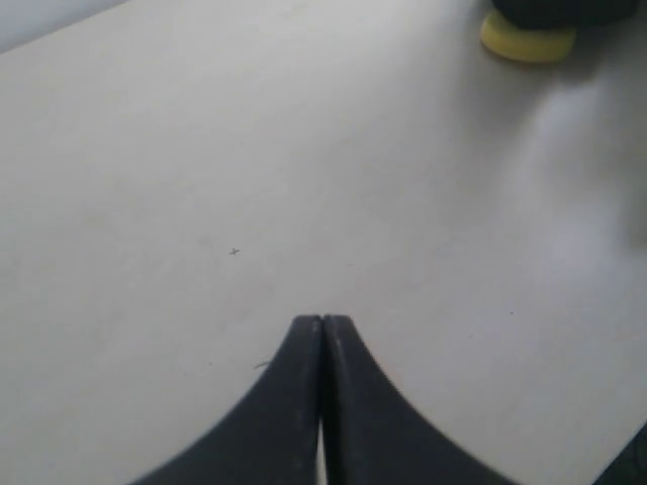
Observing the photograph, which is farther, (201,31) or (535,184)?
(201,31)

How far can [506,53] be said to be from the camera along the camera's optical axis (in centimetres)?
58.2

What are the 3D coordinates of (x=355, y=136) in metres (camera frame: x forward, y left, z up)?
(0.528, -0.036, 0.088)

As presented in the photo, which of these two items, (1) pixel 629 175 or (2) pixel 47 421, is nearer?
(2) pixel 47 421

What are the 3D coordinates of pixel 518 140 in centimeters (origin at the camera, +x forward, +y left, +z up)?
(52.8, -20.7, 8.4)

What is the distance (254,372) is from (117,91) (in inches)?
13.90

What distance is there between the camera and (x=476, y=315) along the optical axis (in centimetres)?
42.6

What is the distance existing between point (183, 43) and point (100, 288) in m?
0.318

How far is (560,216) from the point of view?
0.479 meters

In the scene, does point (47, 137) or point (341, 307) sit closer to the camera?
point (341, 307)

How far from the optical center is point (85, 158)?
0.507 m

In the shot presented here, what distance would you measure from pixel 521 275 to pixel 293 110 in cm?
28.7

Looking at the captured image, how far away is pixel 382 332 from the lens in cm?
41.6

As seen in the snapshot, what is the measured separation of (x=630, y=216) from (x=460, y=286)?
18.7 cm

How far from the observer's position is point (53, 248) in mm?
453

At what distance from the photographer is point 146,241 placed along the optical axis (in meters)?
0.457

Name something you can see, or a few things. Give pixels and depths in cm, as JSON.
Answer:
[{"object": "yellow bottle", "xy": [526, 38], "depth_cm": 56.8}]

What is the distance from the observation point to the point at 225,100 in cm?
55.2
